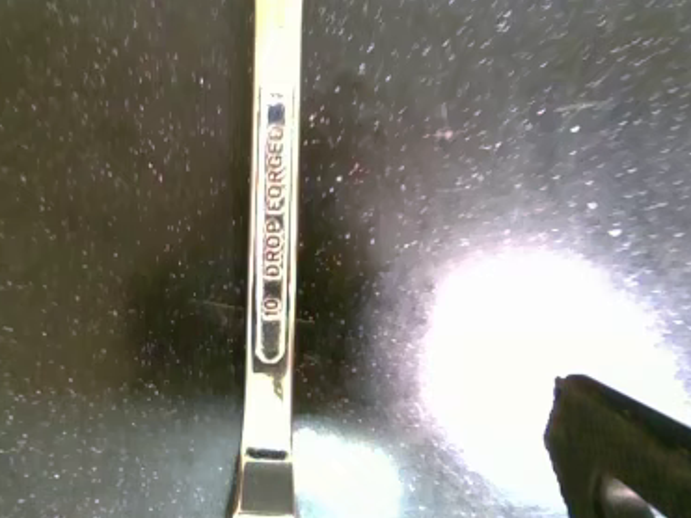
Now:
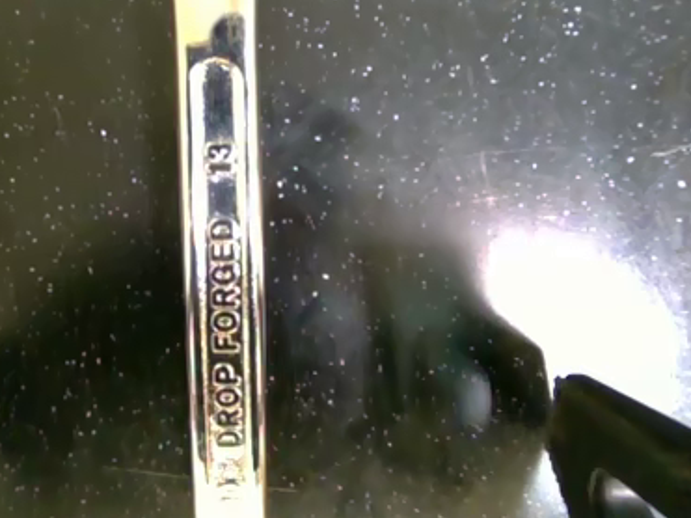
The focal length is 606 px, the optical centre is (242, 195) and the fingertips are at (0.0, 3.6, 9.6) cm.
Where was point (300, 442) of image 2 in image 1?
[317, 289]
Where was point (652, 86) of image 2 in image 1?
[555, 66]
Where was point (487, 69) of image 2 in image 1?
[447, 51]
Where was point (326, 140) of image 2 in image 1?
[342, 91]
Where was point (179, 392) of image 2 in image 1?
[240, 248]
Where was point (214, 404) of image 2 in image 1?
[265, 246]
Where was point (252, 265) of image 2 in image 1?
[292, 162]
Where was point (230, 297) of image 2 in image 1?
[278, 176]
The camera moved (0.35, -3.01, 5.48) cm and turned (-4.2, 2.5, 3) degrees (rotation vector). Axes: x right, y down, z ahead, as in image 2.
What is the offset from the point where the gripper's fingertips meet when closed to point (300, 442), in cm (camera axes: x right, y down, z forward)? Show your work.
In image 1: (317, 289)
Lens distortion: small
Without the rotation = (317, 289) rotated by (4.2, -2.5, -3) degrees = (293, 240)
Disparity in y = 240 - 442 = -202 px
Pixels from centre = 240 - 195 = 45 px
Depth = (focal length × move down - pixels from centre × move ahead) / disparity = (606 × (-3.01) - 45 × 5.48) / (-202) = (-1824.06 - 246.6) / (-202) = -2070.66 / (-202) = 10.3 cm
Right of the camera = (x - centre x) × depth / focal length = (300 - 242) × 10.3 / 606 = 1.0 cm
Down from the camera = (y - centre y) × depth / focal length = (442 - 195) × 10.3 / 606 = 4.2 cm
Offset = (right, down, depth) - fingertips = (1.0, 4.2, 10.3) - (0.0, 3.6, 9.6) = (1.0, 0.6, 0.7) cm
If I closed now, would that point be between the fingertips? yes
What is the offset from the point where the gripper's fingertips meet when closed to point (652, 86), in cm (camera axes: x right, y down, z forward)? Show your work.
In image 1: (555, 66)
Lens distortion: small
Without the rotation = (555, 66) rotated by (4.2, -2.5, -3) degrees = (520, 6)
Disparity in x = 520 - 652 = -132 px
Pixels from centre = 520 - 242 = 278 px
Depth = (focal length × move right - pixels from centre × move ahead) / disparity = (606 × 0.35 - 278 × 5.48) / (-132) = (212.1 - 1523.44) / (-132) = -1311.34 / (-132) = 9.9 cm
Right of the camera = (x - centre x) × depth / focal length = (652 - 242) × 9.9 / 606 = 6.7 cm
Down from the camera = (y - centre y) × depth / focal length = (86 - 195) × 9.9 / 606 = -1.8 cm
Offset = (right, down, depth) - fingertips = (6.7, -1.8, 9.9) - (0.0, 3.6, 9.6) = (6.7, -5.4, 0.3) cm
If I closed now, would that point be between the fingertips? no
